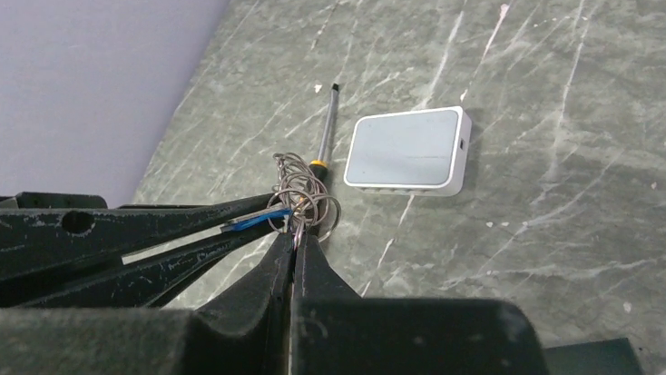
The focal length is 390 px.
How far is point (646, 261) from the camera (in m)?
0.23
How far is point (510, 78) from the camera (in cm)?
31.7
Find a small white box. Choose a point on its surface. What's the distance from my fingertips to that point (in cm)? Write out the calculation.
Where the fingertips would meet: pixel (299, 243), depth: about 14.9 cm
Small white box: pixel (407, 158), depth: about 32.9 cm
Forward = object depth - fingertip depth = 32.9 - 14.9 = 18.0 cm
Right of the fingertips: about 8.4 cm
Down from the fingertips: about -4.8 cm
Total distance = sqrt(forward^2 + right^2 + down^2) = sqrt(18.0^2 + 8.4^2 + (-4.8)^2) = 20.4 cm
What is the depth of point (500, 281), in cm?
27.5
